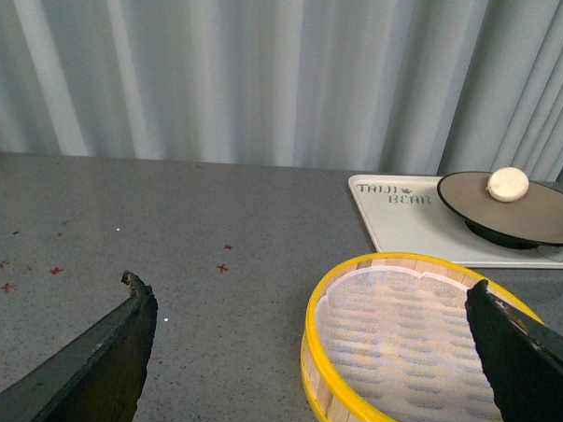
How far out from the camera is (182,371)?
0.345 meters

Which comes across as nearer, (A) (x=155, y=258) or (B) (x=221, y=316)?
(B) (x=221, y=316)

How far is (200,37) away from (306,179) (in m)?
0.318

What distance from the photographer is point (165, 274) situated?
465 mm

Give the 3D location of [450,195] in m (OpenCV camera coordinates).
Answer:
(0.269, -0.024, 0.597)

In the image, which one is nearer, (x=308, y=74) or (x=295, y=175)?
(x=308, y=74)

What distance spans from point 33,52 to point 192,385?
662 mm

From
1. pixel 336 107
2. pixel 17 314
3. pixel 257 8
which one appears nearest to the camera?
pixel 17 314

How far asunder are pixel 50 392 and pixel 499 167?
85.8 centimetres

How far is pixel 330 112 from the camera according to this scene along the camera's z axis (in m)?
0.731

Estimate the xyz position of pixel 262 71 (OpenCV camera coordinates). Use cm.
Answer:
(-3.5, -25.7, 69.4)

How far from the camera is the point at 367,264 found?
0.417 m

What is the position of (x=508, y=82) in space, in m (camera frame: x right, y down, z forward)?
(0.399, -0.225, 0.664)

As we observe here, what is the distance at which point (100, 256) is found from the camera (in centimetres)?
49.1

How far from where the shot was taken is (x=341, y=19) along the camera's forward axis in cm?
64.7

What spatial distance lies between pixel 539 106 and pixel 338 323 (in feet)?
2.005

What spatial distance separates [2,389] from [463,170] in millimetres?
799

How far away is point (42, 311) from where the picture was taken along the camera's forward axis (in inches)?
15.76

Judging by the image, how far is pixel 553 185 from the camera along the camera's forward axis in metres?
0.774

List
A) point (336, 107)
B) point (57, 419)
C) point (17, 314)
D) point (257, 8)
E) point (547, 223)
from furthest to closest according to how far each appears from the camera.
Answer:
1. point (336, 107)
2. point (257, 8)
3. point (547, 223)
4. point (17, 314)
5. point (57, 419)

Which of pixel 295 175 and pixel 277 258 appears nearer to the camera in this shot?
pixel 277 258

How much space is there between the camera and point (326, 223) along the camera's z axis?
591 mm

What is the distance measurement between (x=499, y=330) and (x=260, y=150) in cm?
71.3
